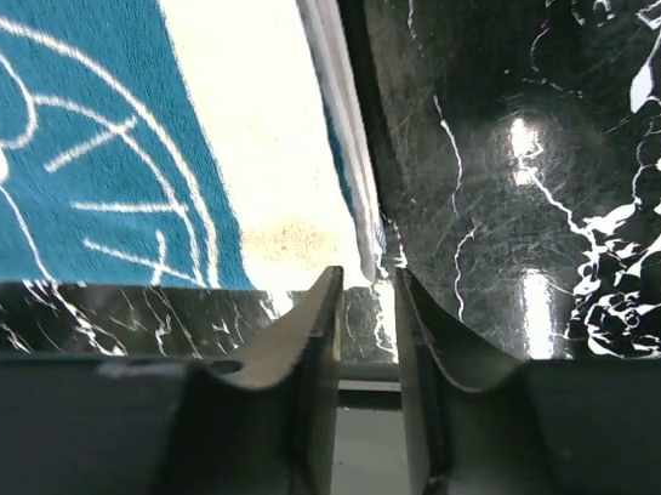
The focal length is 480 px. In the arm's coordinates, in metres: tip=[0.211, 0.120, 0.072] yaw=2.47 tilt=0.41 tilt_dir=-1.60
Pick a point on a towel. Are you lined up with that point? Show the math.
Towel: pixel (172, 140)
Going straight down, the gripper lands at: (407, 186)
Error right in the picture ≈ -0.088 m
Error up in the picture ≈ 0.024 m
Picture right, in the arm's axes = (cos(yaw), sin(yaw)) = (cos(2.47), sin(2.47)) = (-0.783, 0.622)
Picture up, in the arm's axes = (-sin(yaw), cos(yaw)) = (-0.622, -0.783)
Move = error right · picture right + error up · picture up = -0.088 · (-0.783, 0.622) + 0.024 · (-0.622, -0.783) = (0.054, -0.074) m
Target = tip + move = (0.211, 0.120) + (0.054, -0.074) = (0.265, 0.046) m
Length of the move = √(0.054² + (-0.074)²) = 0.092 m
Lined up (within 0.02 m)? 0.092 ≥ 0.02, so no
